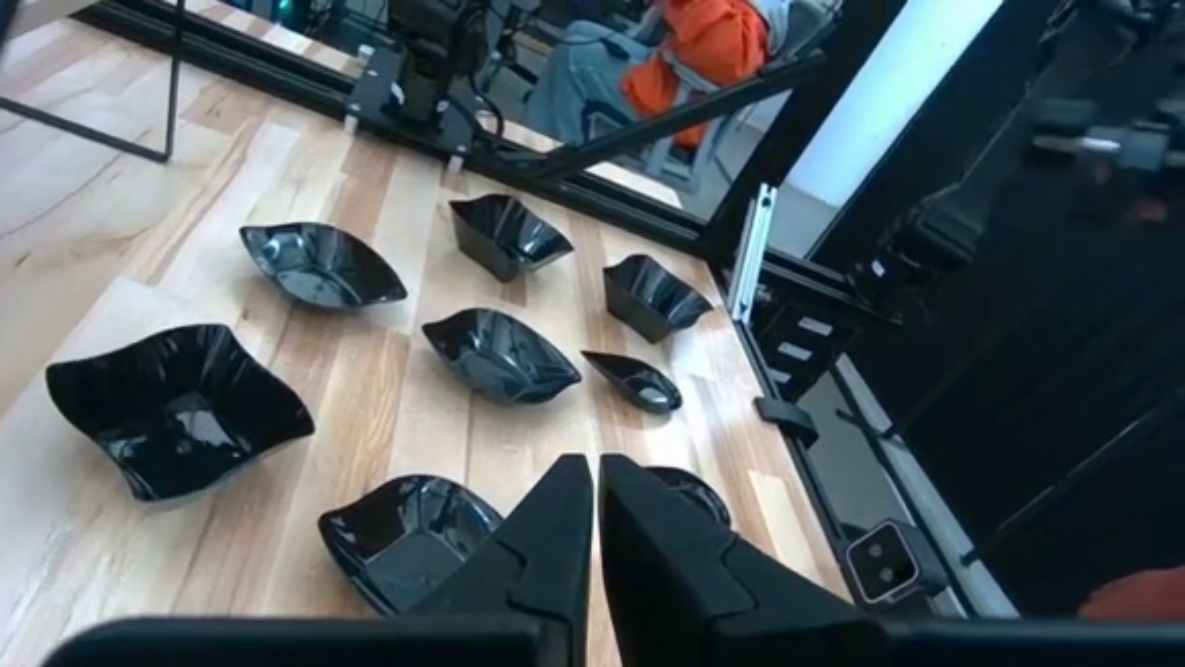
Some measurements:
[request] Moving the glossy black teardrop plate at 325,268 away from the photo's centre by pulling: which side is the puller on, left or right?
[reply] left
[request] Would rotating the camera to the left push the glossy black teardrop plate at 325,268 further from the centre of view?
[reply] no
